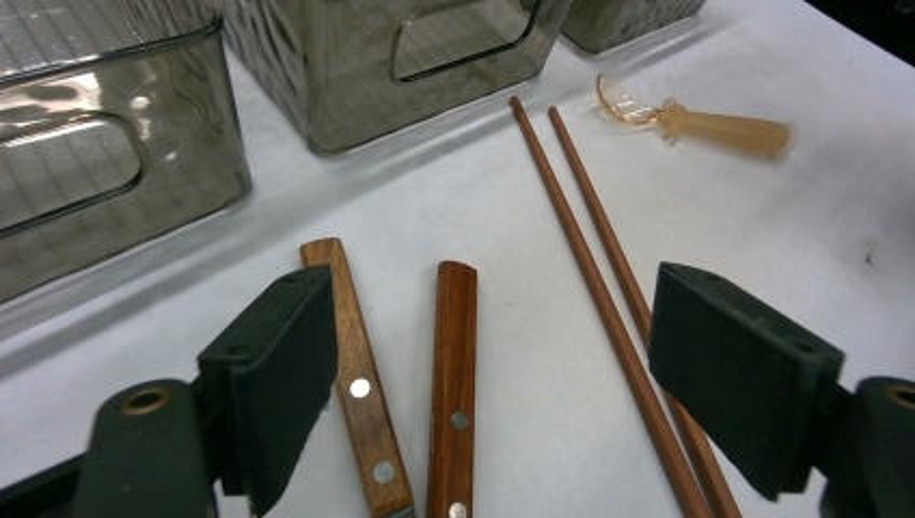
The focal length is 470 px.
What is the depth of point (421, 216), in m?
0.205
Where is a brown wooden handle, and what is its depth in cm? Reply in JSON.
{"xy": [456, 301], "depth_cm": 17.4}
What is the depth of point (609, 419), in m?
0.174
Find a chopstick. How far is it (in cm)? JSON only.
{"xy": [611, 242], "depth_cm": 21.6}
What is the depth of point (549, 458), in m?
0.162
